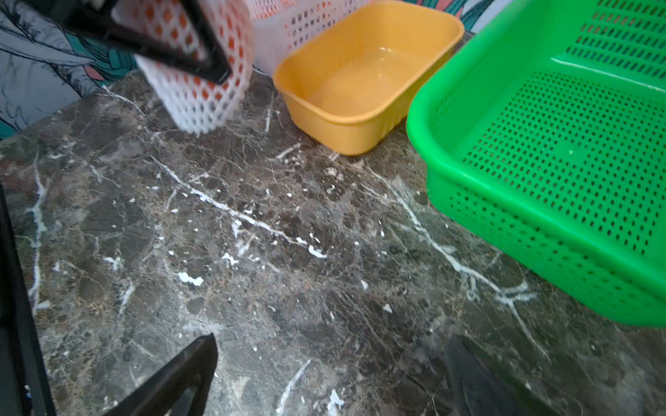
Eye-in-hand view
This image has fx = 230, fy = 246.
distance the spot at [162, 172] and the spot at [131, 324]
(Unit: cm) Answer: It comes to 18.9 cm.
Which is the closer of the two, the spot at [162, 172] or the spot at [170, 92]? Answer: I'd say the spot at [170, 92].
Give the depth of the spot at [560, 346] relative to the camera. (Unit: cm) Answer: The camera is 18.5 cm from the spot at [560, 346].
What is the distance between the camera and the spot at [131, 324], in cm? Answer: It's roughly 22.9 cm from the lens.
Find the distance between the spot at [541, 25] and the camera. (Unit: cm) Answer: Its depth is about 30.5 cm.
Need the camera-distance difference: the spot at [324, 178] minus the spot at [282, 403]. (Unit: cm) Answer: Roughly 10.4 cm.
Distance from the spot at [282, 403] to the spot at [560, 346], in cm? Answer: Approximately 22.6 cm.
